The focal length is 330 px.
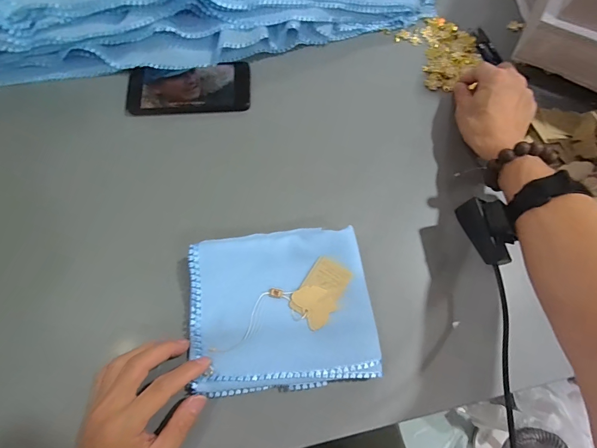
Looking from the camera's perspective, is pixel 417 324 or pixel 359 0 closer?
pixel 417 324

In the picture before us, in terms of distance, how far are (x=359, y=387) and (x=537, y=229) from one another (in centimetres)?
22.8

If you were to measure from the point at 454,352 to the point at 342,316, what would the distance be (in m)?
0.130

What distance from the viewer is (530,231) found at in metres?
0.298

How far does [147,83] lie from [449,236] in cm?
44.6

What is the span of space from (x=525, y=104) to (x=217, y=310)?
41.5 cm

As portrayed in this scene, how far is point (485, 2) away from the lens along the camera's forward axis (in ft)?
1.726

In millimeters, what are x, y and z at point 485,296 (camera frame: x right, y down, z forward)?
(208, 80, 370)

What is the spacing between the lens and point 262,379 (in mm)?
321

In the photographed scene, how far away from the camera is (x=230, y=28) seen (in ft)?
1.460

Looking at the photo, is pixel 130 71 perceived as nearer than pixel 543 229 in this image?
No

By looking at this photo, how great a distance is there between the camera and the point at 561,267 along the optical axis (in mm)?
263

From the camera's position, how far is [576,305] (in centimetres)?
24.5

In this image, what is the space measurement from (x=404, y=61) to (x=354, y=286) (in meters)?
0.350

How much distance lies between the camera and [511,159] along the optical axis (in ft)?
1.099

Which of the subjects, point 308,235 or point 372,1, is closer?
point 308,235

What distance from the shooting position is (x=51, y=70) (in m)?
0.465

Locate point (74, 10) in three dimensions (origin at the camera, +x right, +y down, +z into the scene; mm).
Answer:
(-281, -268, 415)

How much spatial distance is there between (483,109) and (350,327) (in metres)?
0.287

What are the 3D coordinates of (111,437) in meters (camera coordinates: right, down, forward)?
(-0.155, 0.177, 0.275)

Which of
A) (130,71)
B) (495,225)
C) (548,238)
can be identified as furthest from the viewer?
(130,71)

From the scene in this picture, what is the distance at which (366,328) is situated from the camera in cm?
34.0

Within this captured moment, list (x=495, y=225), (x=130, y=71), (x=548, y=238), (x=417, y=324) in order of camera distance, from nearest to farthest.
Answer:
(x=548, y=238)
(x=495, y=225)
(x=417, y=324)
(x=130, y=71)
